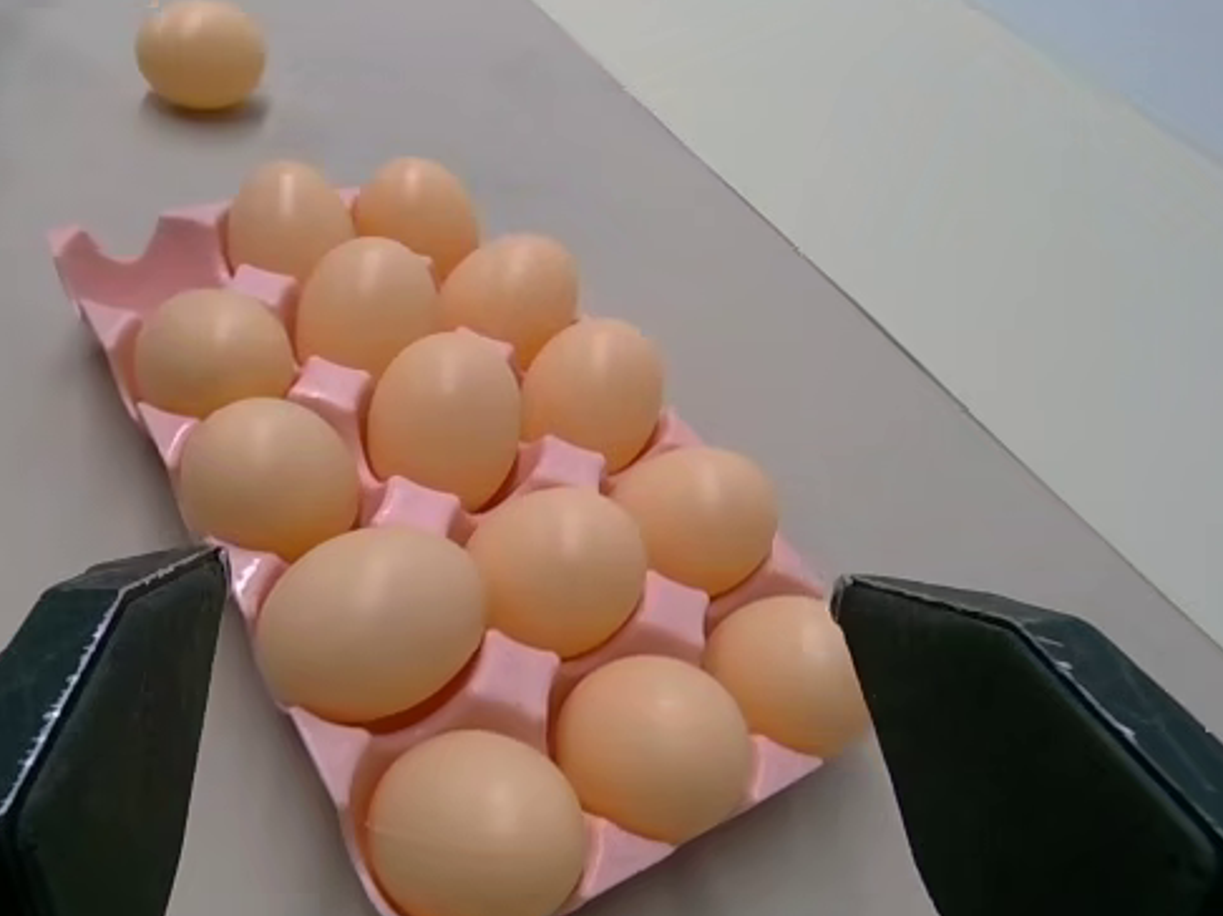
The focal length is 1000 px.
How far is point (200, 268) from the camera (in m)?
0.302
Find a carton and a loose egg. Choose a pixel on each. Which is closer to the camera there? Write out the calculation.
Carton: pixel (101, 265), depth ≈ 28.6 cm
Loose egg: pixel (202, 51), depth ≈ 37.1 cm
Depths: 28.6 < 37.1
Closer: carton
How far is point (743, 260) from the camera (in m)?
0.405
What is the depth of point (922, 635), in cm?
8.6
